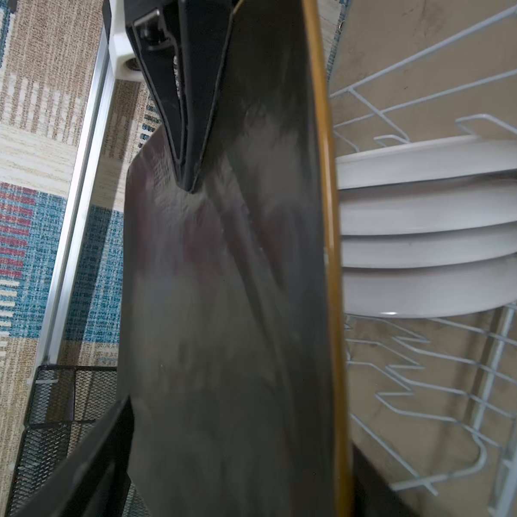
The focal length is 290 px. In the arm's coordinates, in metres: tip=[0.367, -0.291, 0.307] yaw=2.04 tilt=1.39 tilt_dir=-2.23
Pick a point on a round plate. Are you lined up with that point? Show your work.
Round plate: at (470, 288)
Spot straight below the gripper: (513, 434)
Gap right in the picture ≈ 0.019 m, ignoring height (the point only appears left of the landing spot because of the viewpoint)
Gap up in the picture ≈ 0.069 m
Picture right, in the arm's axes = (cos(yaw), sin(yaw)) = (cos(2.04), sin(2.04)) = (-0.452, 0.892)
Picture up, in the arm's axes = (-sin(yaw), cos(yaw)) = (-0.892, -0.452)
Move = gap right × picture right + gap up × picture up = 0.019 × (-0.452, 0.892) + 0.069 × (-0.892, -0.452) = (-0.070, -0.014) m
Target = tip + move = (0.367, -0.291) + (-0.070, -0.014) = (0.297, -0.305) m
Distance to move = √((-0.070)² + (-0.014)²) = 0.071 m
Lined up (within 0.02 m)? 0.071 ≥ 0.02, so no
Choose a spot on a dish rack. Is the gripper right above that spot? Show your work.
Dish rack: at (401, 343)
Spot straight below the gripper: (513, 434)
Gap right in the picture ≈ -0.113 m
Gap up in the picture ≈ 0.095 m
Picture right, in the arm's axes = (cos(yaw), sin(yaw)) = (cos(2.04), sin(2.04)) = (-0.452, 0.892)
Picture up, in the arm's axes = (-sin(yaw), cos(yaw)) = (-0.892, -0.452)
Move = gap right × picture right + gap up × picture up = -0.113 × (-0.452, 0.892) + 0.095 × (-0.892, -0.452) = (-0.034, -0.144) m
Target = tip + move = (0.367, -0.291) + (-0.034, -0.144) = (0.333, -0.435) m
Distance to move = √((-0.034)² + (-0.144)²) = 0.148 m
Lined up (within 0.02 m)? 0.148 ≥ 0.02, so no
